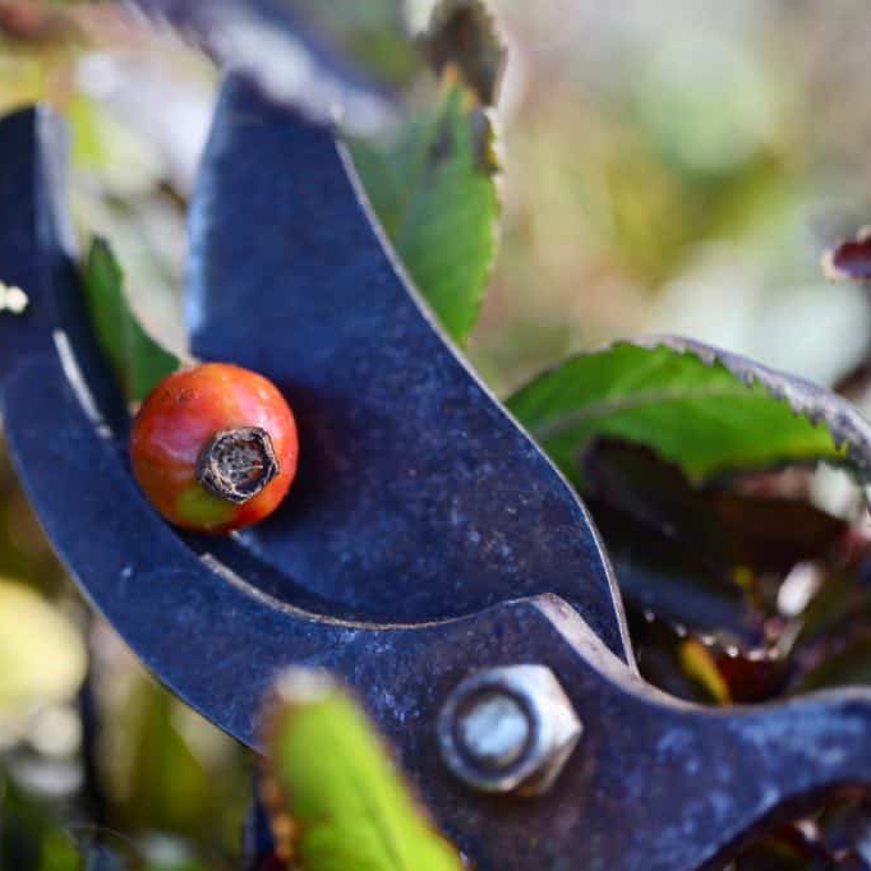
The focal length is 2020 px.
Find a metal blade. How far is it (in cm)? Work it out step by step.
Position in the image: (372, 399)
Edges: (215, 120), (622, 654)
Size in the image = √((622 - 215)² + (654 - 120)²) = 671 px
Real size ≈ 5.7 cm
Depth = focal length · real size / size in the image = 2020 · 5.7 / 671 = 17.2 cm
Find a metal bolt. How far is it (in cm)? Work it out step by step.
Position in the image: (508, 729)
Edges: (438, 741), (580, 720)
Size in the image = √((580 - 438)² + (741 - 720)²) = 144 px
Real size ≈ 1.1 cm
Depth = focal length · real size / size in the image = 2020 · 1.1 / 144 = 15.4 cm
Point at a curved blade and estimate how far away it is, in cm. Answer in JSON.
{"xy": [104, 492], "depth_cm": 17.5}
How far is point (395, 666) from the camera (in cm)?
15.6
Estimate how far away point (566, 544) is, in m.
0.158
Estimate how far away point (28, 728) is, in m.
0.241
